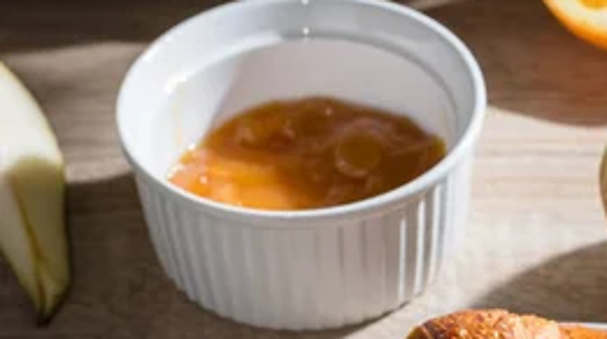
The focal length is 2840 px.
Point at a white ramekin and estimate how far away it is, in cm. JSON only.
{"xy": [326, 237], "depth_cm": 69.8}
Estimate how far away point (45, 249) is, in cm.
73.4
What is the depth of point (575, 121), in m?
0.80
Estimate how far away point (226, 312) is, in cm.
72.6
